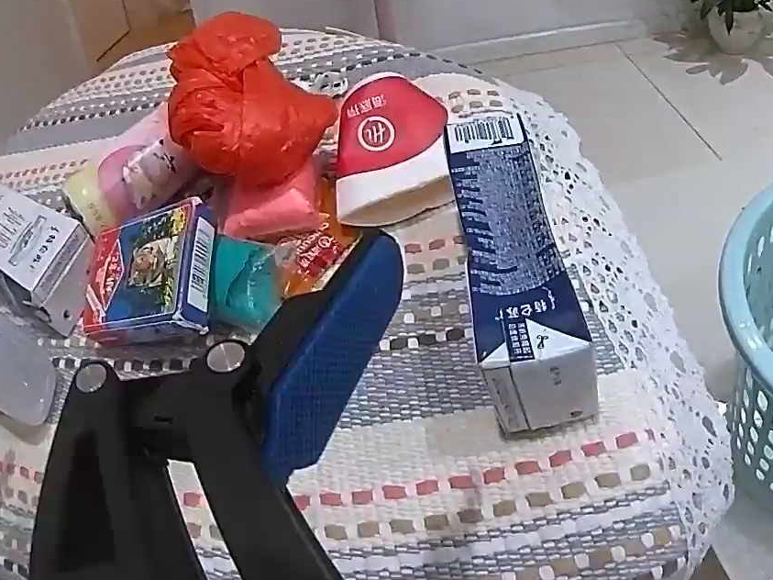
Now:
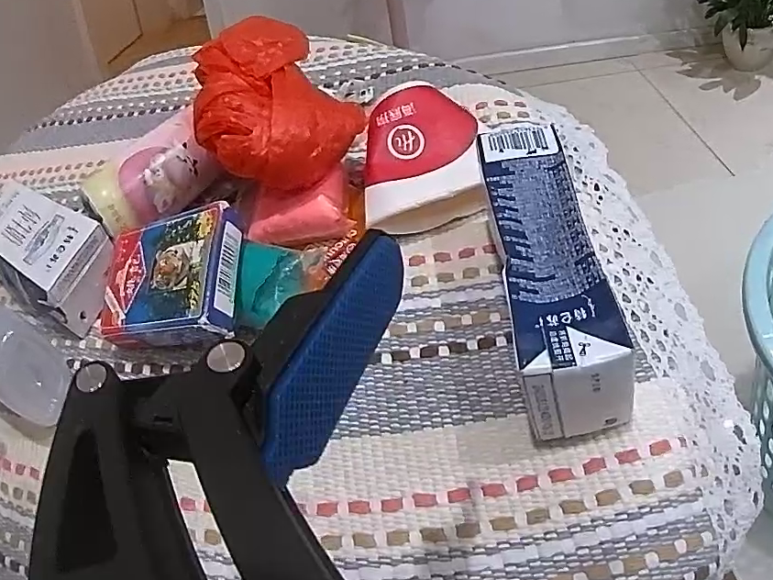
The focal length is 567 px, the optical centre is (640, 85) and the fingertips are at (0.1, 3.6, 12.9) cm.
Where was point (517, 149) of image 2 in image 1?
[483, 139]
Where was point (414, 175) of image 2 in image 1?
[384, 167]
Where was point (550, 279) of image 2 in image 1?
[512, 270]
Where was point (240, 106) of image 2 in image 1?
[213, 103]
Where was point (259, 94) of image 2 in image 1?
[231, 89]
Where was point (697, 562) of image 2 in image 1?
[665, 556]
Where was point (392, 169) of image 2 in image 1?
[362, 161]
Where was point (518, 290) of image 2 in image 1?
[479, 282]
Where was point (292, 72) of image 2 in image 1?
[264, 67]
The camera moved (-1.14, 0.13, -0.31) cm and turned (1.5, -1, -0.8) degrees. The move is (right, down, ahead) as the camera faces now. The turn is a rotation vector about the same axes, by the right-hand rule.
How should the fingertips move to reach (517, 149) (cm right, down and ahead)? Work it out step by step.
In image 1: (483, 139)
Lens distortion: too large to triangulate
Depth by eye ≈ 25.2 cm
Right of the camera = (x - centre x) · depth / focal length = (517 - 640) · 25.2 / 567 = -5.5 cm
Down from the camera = (y - centre y) · depth / focal length = (149 - 85) · 25.2 / 567 = 2.8 cm
Offset = (right, down, depth) - fingertips = (-5.5, 2.8, 25.2) - (0.1, 3.6, 12.9) = (-5.6, -0.8, 12.3) cm
Between the fingers? no
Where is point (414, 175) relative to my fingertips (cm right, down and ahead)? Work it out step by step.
In image 1: (384, 167)
Lens distortion: too large to triangulate
Depth by eye ≈ 27.3 cm
Right of the camera ≈ -11.7 cm
Down from the camera ≈ 4.7 cm
Offset = (right, down, depth) - fingertips = (-11.7, 4.7, 27.3) - (0.1, 3.6, 12.9) = (-11.8, 1.1, 14.4) cm
Between the fingers? no
